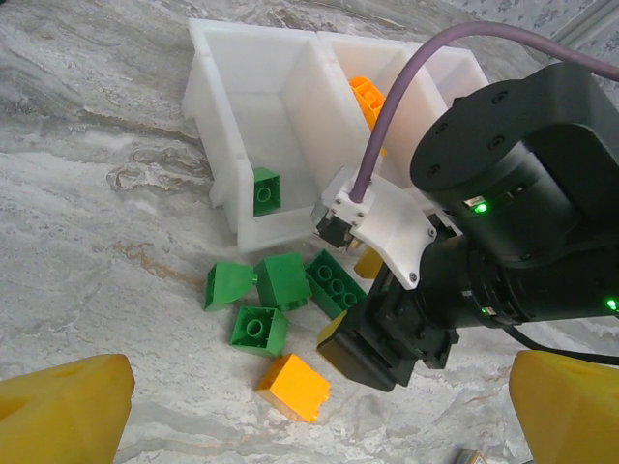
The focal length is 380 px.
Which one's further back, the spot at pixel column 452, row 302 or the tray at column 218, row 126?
tray at column 218, row 126

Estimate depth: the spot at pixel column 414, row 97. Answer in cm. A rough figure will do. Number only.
41

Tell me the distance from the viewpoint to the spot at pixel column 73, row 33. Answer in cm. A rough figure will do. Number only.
33

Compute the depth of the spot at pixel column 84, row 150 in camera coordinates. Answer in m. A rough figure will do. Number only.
0.30

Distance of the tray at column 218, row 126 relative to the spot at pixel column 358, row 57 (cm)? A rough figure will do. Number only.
19

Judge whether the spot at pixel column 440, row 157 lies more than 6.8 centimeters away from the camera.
yep

